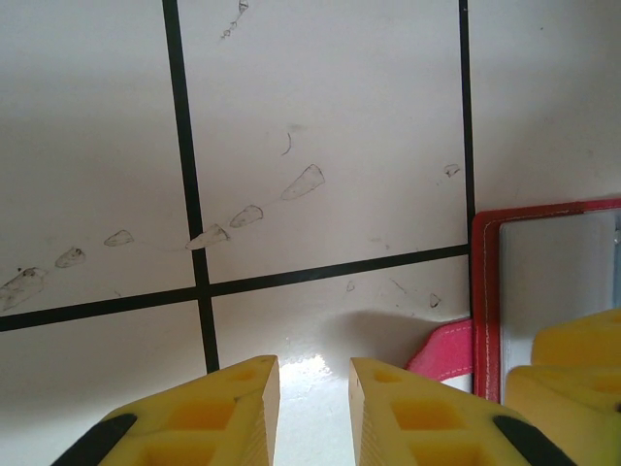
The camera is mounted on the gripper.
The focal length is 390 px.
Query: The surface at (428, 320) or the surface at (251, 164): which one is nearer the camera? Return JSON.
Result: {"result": "surface at (251, 164)"}
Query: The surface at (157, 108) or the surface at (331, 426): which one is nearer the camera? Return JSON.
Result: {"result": "surface at (157, 108)"}
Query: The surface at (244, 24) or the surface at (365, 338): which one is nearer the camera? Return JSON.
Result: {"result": "surface at (244, 24)"}
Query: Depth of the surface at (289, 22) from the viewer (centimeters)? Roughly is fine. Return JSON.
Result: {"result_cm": 12}
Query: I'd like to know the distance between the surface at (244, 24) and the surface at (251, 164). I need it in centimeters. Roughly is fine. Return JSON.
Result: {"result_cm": 4}
